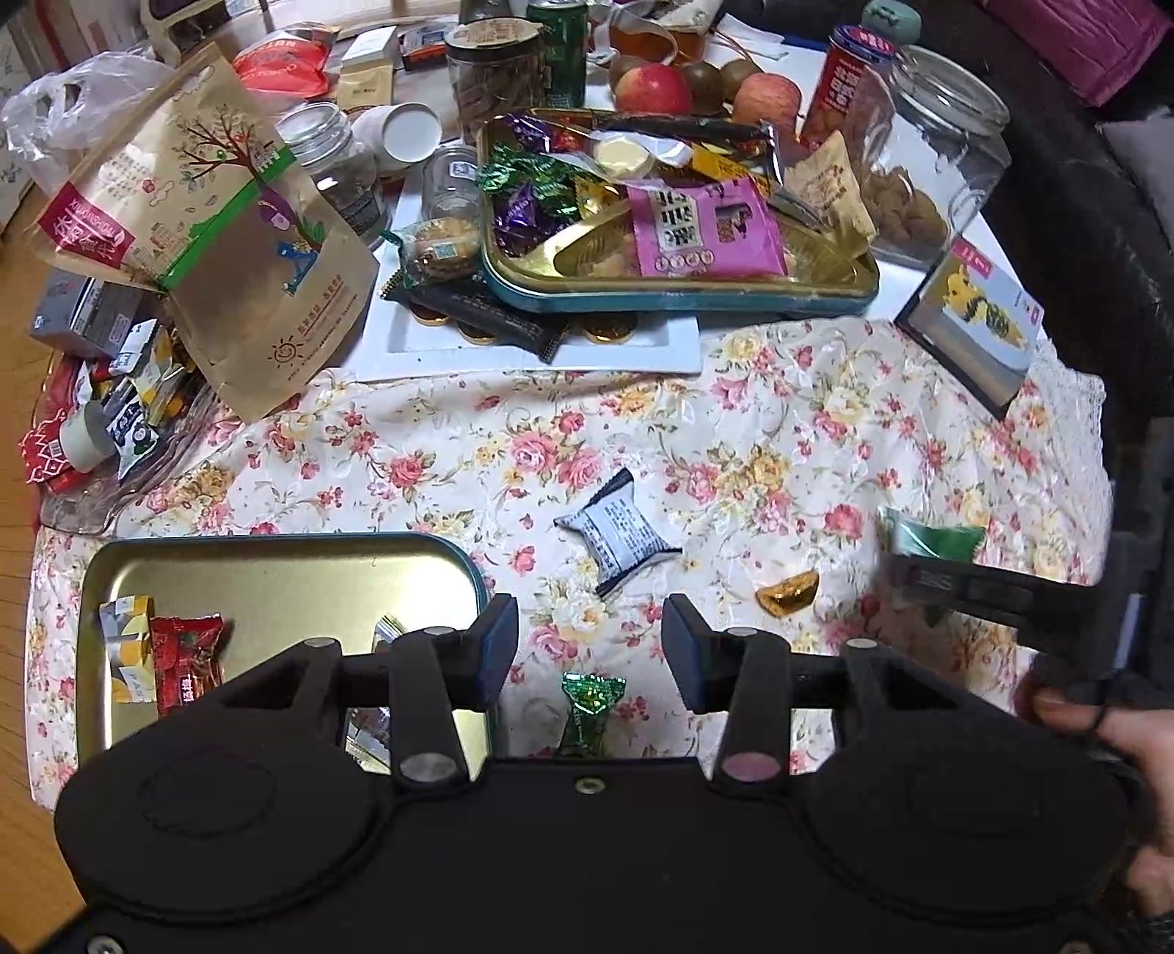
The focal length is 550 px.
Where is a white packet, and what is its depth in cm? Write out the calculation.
Position in the image: (616, 535)
Edges: (593, 495), (638, 571)
Apparent size = √((638 − 593)² + (571 − 495)²) = 88 px
Physical size ≈ 4.9 cm
Depth = focal length × physical size ÷ apparent size = 550 × 4.9 ÷ 88 = 30.6 cm
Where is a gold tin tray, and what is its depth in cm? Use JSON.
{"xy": [279, 573], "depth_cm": 30.4}
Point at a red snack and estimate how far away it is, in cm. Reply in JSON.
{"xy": [187, 660], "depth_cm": 25.0}
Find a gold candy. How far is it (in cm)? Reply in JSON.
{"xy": [789, 595], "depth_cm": 29.6}
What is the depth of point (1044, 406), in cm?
37.0
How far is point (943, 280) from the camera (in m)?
0.376
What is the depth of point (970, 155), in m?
0.303
